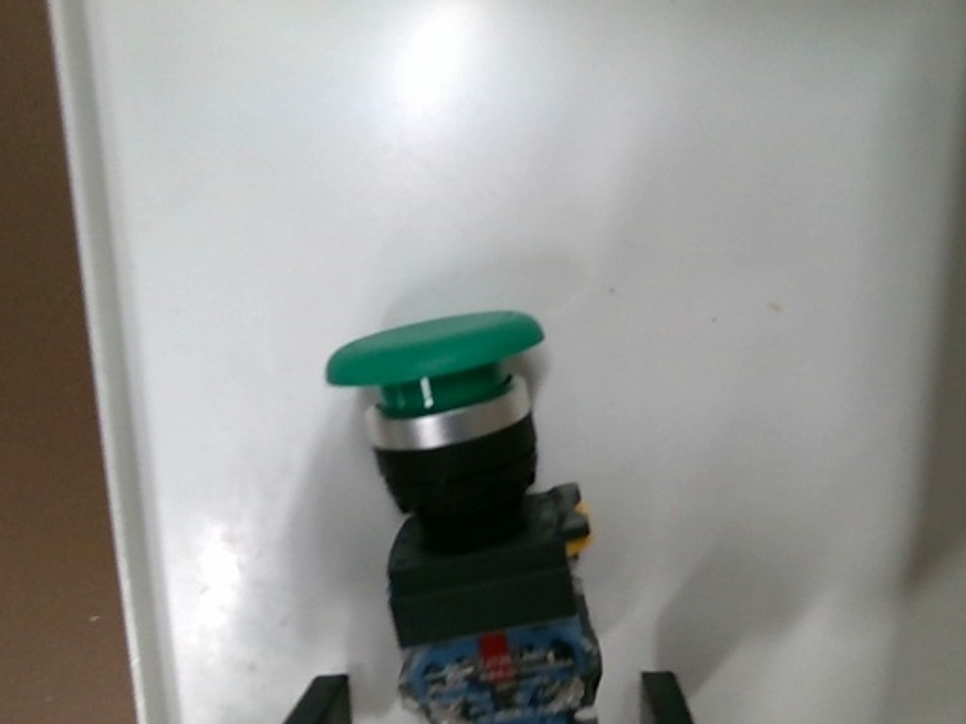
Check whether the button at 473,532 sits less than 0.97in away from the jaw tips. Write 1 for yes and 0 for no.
0

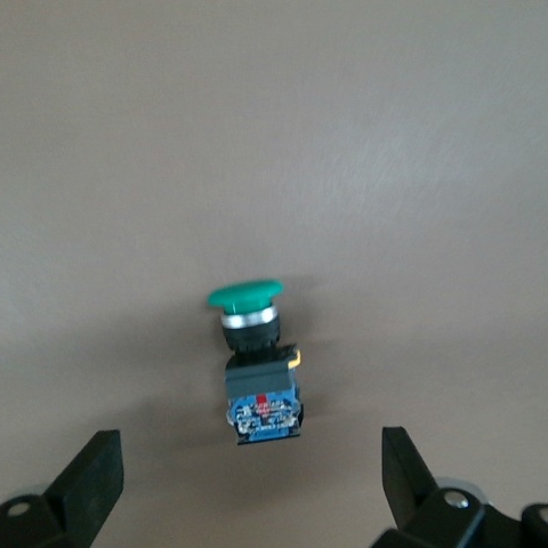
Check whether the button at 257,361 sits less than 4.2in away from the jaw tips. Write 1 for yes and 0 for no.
1

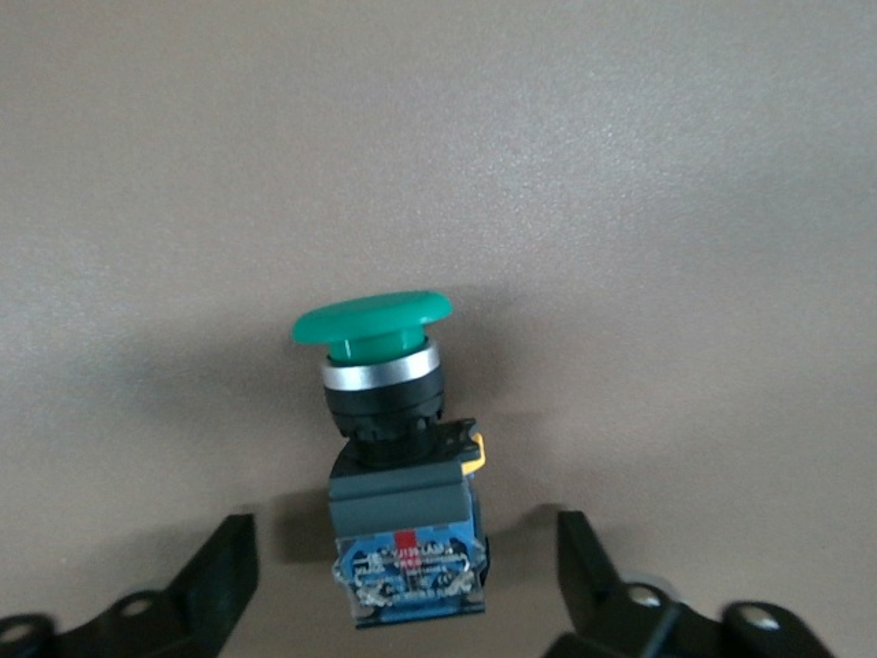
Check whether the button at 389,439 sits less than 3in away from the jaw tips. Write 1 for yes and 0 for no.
1

